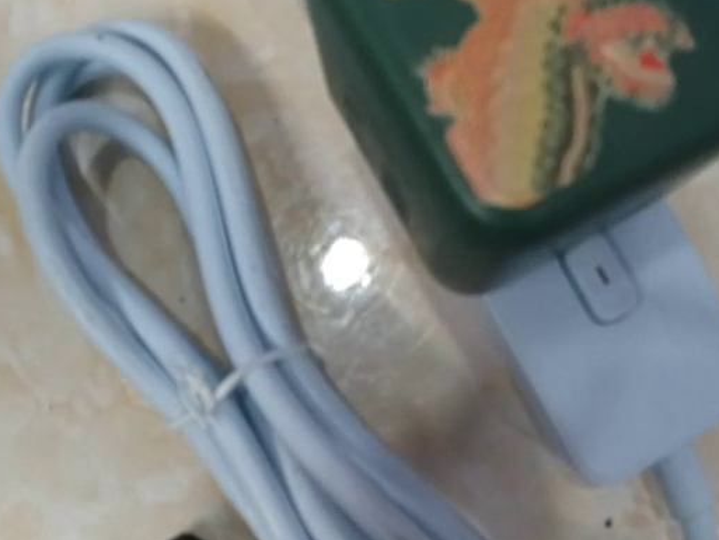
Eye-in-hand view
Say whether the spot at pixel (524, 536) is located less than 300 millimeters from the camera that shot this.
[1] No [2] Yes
[2] Yes
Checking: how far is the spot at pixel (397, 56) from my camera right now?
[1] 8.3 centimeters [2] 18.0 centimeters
[1] 8.3 centimeters
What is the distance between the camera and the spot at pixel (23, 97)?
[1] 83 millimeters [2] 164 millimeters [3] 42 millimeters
[2] 164 millimeters
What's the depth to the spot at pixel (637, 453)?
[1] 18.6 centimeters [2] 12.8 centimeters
[2] 12.8 centimeters
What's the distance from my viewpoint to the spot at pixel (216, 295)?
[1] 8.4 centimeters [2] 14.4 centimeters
[2] 14.4 centimeters
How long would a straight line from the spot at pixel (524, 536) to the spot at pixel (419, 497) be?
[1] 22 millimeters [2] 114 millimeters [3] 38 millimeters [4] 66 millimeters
[3] 38 millimeters
